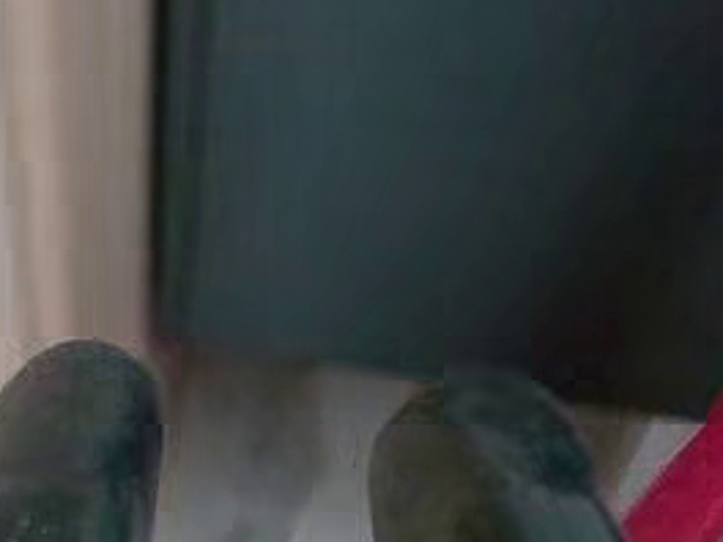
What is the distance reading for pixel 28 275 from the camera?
1.281ft

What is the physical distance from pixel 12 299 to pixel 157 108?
0.163m

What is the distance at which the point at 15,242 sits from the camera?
380 mm

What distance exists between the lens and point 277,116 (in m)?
0.536

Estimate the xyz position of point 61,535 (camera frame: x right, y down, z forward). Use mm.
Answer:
(-19, 17, 67)

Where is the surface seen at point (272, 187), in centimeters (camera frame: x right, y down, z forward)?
(-4.6, -4.2, 56.3)

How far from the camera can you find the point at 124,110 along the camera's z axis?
46.5 cm

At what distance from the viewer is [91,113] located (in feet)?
1.307

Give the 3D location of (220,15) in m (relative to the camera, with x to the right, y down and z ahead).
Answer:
(-0.065, -0.114, 0.503)

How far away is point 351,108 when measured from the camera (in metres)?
0.531

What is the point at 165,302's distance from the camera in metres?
0.619

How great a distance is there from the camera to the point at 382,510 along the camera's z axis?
103mm

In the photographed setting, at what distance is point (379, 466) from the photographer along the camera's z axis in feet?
0.340
